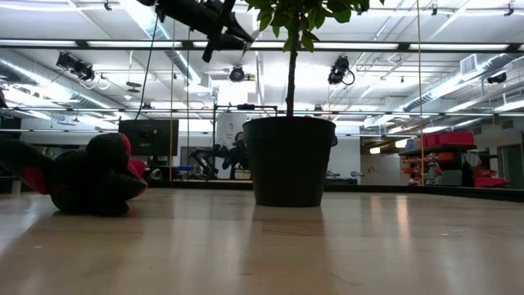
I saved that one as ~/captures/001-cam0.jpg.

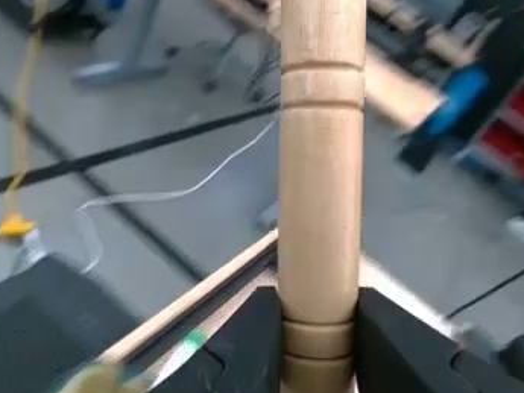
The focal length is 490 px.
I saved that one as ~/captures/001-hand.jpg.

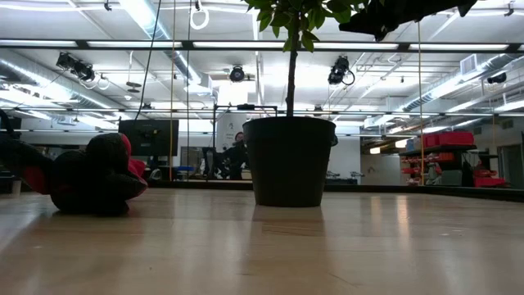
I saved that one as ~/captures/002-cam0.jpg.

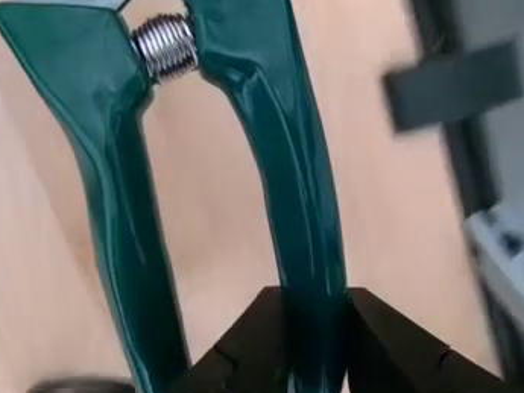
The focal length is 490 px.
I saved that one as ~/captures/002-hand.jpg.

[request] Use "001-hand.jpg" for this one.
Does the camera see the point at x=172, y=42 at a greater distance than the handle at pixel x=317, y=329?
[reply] yes
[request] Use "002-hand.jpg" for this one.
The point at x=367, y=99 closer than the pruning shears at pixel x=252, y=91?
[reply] no
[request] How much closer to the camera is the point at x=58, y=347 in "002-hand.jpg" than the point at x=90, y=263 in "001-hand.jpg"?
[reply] 149.3 cm
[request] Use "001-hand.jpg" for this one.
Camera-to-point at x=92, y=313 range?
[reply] 70.6 cm
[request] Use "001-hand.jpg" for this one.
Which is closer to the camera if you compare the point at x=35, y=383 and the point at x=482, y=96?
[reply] the point at x=35, y=383
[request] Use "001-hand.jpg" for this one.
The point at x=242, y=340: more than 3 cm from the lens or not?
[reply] yes
